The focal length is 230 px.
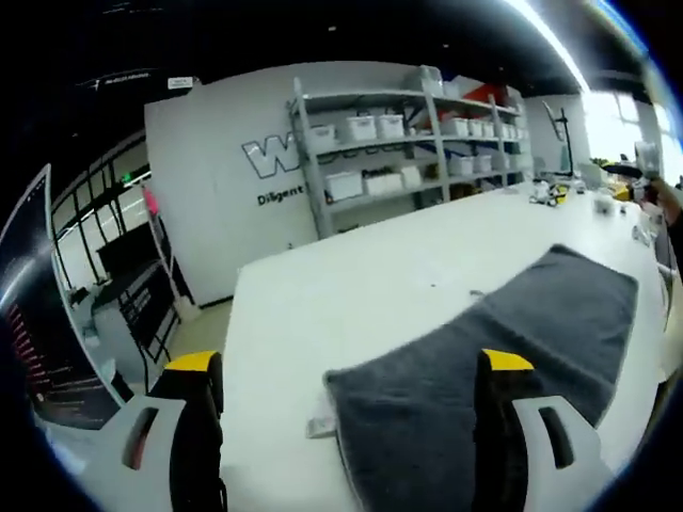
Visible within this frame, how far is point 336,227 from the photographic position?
2.67 meters

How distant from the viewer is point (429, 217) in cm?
98.4

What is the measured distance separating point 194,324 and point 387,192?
2518mm

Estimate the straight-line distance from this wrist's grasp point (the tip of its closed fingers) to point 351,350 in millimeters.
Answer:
258

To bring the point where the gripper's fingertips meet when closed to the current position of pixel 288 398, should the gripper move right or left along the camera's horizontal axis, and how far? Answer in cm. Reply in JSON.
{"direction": "left", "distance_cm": 8.2}

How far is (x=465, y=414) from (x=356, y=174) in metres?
2.34

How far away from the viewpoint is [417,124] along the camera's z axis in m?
2.73

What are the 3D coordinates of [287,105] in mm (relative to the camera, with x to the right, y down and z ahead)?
(-664, -1732, 2128)

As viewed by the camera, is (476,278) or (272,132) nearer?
(476,278)

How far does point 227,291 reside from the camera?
7.745 feet

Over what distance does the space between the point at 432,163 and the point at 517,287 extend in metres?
3.03

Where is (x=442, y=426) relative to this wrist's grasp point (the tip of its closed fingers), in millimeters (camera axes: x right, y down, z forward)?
(116, 149, 66)

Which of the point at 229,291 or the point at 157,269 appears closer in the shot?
the point at 157,269

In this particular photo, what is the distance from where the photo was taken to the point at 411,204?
2981 millimetres

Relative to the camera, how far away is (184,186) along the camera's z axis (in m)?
1.88

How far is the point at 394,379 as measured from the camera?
0.28 m

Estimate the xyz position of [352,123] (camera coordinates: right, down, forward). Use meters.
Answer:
(0.067, -1.216, 1.828)

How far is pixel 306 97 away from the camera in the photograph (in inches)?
64.72

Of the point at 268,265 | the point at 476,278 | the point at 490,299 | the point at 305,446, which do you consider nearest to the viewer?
the point at 305,446

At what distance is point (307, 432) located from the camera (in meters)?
0.22

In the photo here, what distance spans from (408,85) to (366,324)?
10.593 feet

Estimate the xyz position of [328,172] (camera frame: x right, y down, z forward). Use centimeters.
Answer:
(-20.2, -98.0, 253.4)

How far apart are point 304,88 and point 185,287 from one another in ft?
8.81

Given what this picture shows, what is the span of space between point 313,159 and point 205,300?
196.8 centimetres

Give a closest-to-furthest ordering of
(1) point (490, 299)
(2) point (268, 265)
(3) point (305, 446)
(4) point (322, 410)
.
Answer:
(3) point (305, 446) → (4) point (322, 410) → (1) point (490, 299) → (2) point (268, 265)

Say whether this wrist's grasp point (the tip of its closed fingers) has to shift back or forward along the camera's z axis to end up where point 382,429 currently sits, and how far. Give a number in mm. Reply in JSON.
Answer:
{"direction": "forward", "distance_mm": 83}
